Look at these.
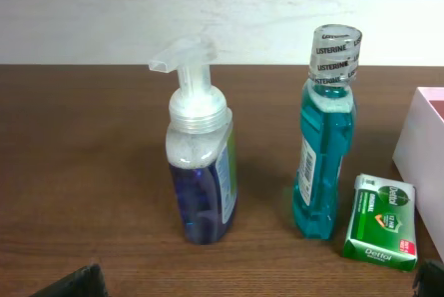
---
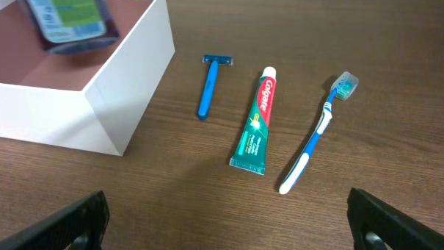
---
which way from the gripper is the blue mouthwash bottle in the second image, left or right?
left
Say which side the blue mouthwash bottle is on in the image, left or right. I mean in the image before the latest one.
right
